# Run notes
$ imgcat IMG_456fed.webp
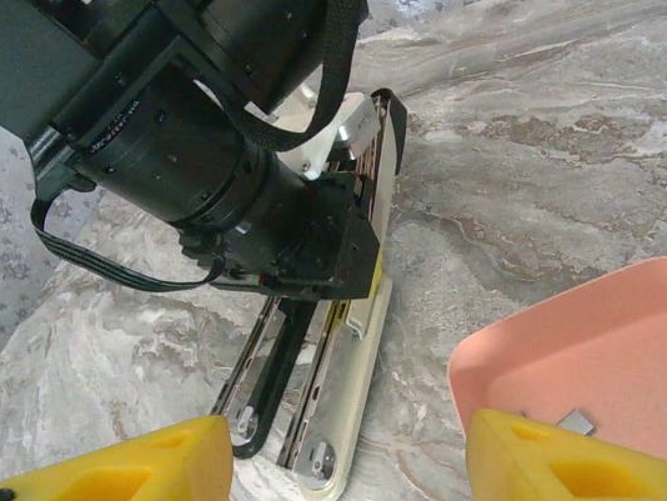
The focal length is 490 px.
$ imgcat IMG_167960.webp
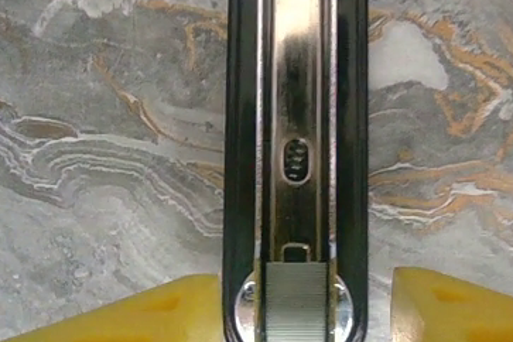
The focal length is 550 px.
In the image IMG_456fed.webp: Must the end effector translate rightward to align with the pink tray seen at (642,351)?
Yes.
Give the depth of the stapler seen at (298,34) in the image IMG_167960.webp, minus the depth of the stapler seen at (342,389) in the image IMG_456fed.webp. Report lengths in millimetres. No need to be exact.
-201 mm.
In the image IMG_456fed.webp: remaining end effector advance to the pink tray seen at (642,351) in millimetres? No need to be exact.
134 mm.
